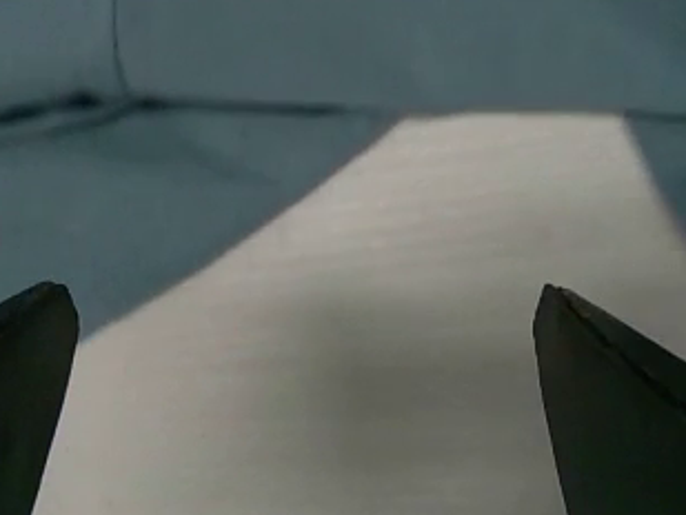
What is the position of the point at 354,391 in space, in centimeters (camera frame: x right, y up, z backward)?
(0.3, -3.5, -23.0)

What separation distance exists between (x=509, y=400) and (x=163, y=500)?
0.330ft

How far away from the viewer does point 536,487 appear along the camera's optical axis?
22.7cm

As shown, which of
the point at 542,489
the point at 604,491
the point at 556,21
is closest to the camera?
the point at 604,491

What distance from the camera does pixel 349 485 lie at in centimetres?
23.6

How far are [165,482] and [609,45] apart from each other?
165mm

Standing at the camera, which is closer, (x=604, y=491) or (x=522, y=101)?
(x=604, y=491)

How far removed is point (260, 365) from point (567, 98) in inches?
4.09

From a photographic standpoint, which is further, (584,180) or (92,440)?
(92,440)

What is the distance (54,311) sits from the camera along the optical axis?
5.55 inches

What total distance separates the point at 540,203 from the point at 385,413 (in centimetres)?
6.8

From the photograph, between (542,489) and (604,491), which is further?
(542,489)

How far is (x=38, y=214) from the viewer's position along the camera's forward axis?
0.764ft

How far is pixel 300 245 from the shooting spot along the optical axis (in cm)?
22.4

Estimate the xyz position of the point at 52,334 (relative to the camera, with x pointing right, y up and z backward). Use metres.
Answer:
(-0.047, -0.012, -0.140)

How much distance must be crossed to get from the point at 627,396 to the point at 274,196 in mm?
130

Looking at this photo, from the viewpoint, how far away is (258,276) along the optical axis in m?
0.228

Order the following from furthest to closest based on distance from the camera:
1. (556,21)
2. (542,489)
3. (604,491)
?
(542,489), (556,21), (604,491)

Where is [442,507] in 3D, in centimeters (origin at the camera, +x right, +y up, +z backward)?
(2.6, -6.6, -23.3)

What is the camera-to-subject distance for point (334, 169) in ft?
0.716

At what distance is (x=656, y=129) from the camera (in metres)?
0.204

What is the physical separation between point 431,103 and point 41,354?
0.114m

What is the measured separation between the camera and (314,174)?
0.219m
